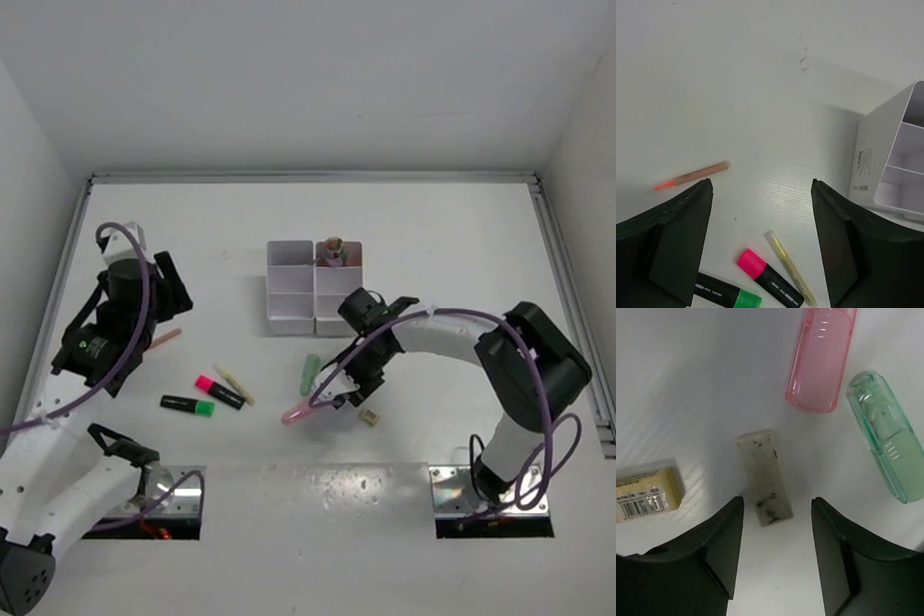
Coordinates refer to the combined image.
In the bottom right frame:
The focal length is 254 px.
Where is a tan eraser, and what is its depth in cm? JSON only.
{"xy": [641, 494], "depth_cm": 13.0}
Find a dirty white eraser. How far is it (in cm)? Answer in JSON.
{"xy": [764, 478], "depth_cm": 14.3}
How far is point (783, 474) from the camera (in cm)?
14.9
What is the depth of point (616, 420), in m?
0.12
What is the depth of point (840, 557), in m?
0.08
